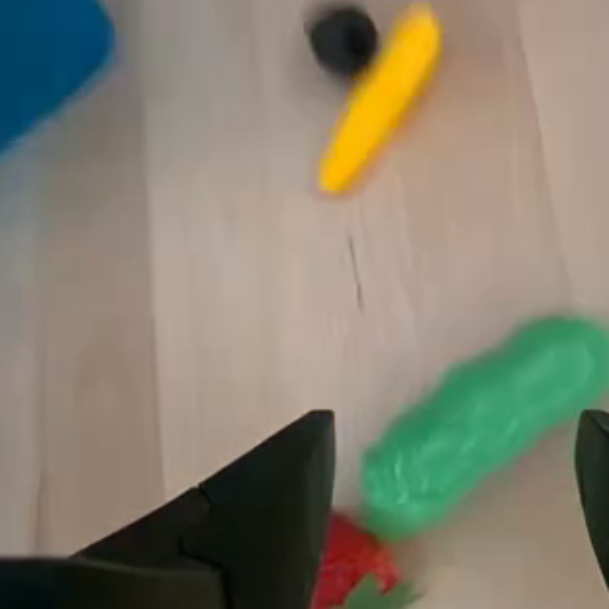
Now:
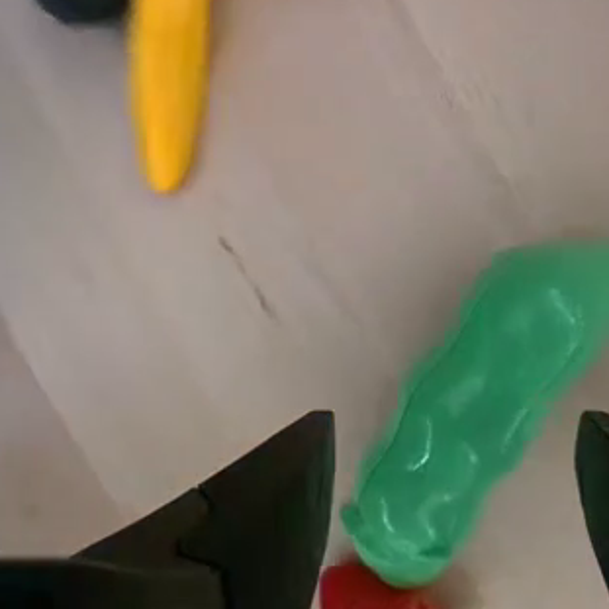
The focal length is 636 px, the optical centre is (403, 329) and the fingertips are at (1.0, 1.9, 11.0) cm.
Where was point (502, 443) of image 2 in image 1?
[504, 434]
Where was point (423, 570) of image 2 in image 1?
[410, 518]
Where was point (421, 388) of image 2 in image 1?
[459, 383]
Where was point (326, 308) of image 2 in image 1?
[405, 314]
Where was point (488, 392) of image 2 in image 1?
[502, 400]
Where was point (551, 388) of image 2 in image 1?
[549, 413]
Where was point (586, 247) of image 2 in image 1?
out of view
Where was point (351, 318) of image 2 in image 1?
[419, 329]
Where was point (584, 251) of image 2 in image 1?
[607, 333]
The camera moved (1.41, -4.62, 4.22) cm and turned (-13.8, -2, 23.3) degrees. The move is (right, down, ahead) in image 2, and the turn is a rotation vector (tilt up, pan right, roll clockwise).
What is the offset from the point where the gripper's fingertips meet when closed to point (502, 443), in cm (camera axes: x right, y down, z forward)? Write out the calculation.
In image 1: (504, 434)
Lens distortion: small
Corrected for the turn = (504, 434) rotated by (13.8, 2, -23.3) degrees = (529, 231)
Parallax in y = 231 - 443 = -212 px
Pixels from centre = 231 - 329 = -98 px
Depth = (focal length · move down - pixels from centre · move ahead) / parallax = (636 · (-4.62) - (-98) · 4.22) / (-212) = (-2938.32 - (-413.56)) / (-212) = -2524.76 / (-212) = 11.9 cm
Right of the camera = (x - centre x) · depth / focal length = (502 - 403) · 11.9 / 636 = 1.9 cm
Down from the camera = (y - centre y) · depth / focal length = (443 - 329) · 11.9 / 636 = 2.1 cm
Offset = (right, down, depth) - fingertips = (1.9, 2.1, 11.9) - (1.0, 1.9, 11.0) = (0.9, 0.2, 0.9) cm
Between the fingers? maybe
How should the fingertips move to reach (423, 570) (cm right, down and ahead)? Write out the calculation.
In image 1: (410, 518)
Lens distortion: small
Corrected for the turn = (410, 518) rotated by (13.8, 2, -23.3) degrees = (472, 342)
Parallax in y = 342 - 570 = -228 px
Pixels from centre = 342 - 329 = 13 px
Depth = (focal length · move down - pixels from centre · move ahead) / parallax = (636 · (-4.62) - 13 · 4.22) / (-228) = (-2938.32 - 54.86) / (-228) = -2993.18 / (-228) = 13.1 cm
Right of the camera = (x - centre x) · depth / focal length = (423 - 403) · 13.1 / 636 = 0.4 cm
Down from the camera = (y - centre y) · depth / focal length = (570 - 329) · 13.1 / 636 = 5.0 cm
Offset = (right, down, depth) - fingertips = (0.4, 5.0, 13.1) - (1.0, 1.9, 11.0) = (-0.6, 3.1, 2.1) cm
Between the fingers? no
